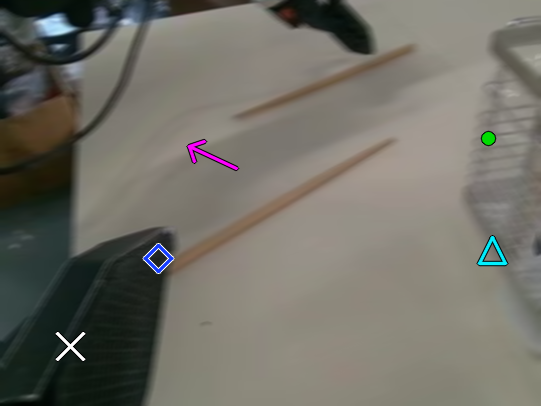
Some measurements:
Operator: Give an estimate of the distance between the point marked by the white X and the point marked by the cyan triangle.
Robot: ~13.6 inches.
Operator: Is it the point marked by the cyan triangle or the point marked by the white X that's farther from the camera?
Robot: The point marked by the cyan triangle.
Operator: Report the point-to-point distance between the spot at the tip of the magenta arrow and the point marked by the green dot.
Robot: ~10.2 inches.
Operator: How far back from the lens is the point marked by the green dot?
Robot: ~13.9 inches.
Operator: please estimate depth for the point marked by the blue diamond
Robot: ~3.7 inches.
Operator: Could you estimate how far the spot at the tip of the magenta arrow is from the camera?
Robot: ~19.2 inches.
